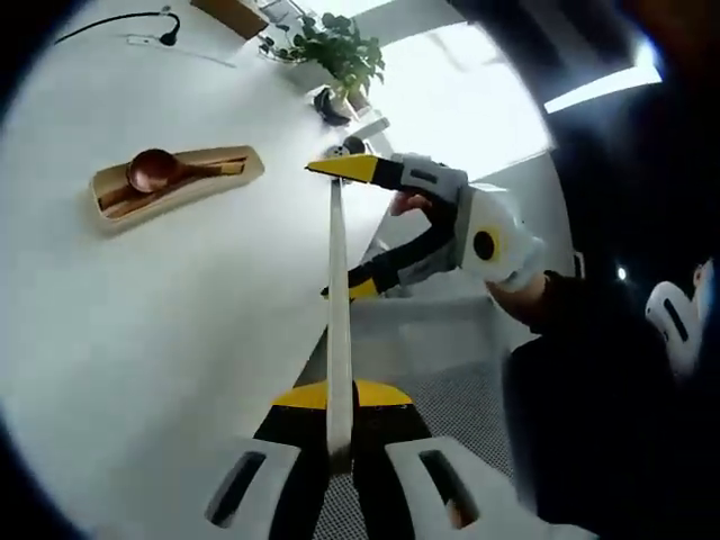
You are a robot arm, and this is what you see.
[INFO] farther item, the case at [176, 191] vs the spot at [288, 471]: The case at [176, 191]
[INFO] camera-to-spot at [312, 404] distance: 8.2cm
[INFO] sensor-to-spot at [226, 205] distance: 25.1cm
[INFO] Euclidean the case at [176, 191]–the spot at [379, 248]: 127.3cm
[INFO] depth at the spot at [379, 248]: 140.3cm
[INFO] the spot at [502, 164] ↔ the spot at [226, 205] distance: 275.9cm
